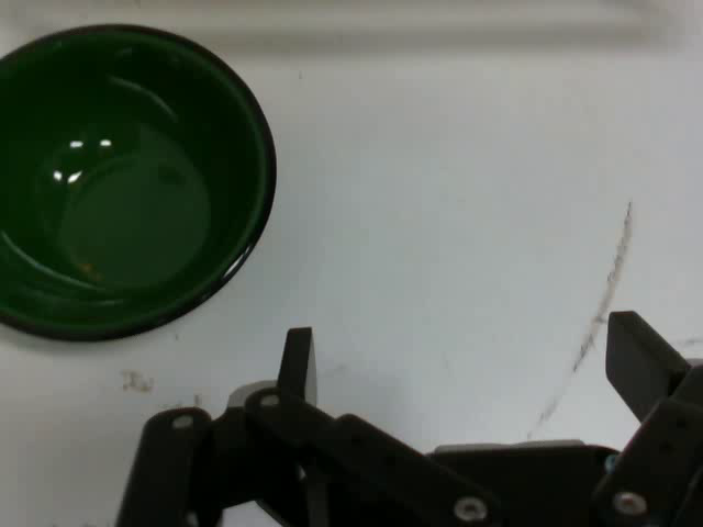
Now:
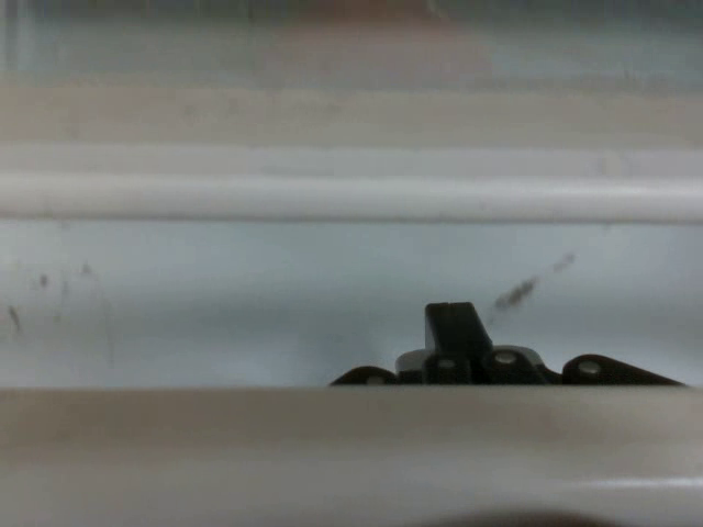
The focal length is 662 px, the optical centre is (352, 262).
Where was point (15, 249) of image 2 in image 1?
out of view
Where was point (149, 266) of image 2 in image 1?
out of view
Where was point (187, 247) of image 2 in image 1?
out of view
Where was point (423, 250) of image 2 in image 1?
out of view
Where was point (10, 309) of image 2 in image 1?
out of view
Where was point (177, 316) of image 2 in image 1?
out of view
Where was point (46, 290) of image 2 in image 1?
out of view
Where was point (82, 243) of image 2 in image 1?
out of view
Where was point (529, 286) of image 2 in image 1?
out of view
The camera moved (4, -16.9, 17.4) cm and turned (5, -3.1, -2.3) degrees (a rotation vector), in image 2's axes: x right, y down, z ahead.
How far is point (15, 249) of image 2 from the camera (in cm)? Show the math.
In image 1: out of view, so can't triangulate
Estimated depth ≈ 25.8 cm
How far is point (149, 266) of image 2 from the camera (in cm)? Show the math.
In image 1: out of view, so can't triangulate
Estimated depth ≈ 26.0 cm
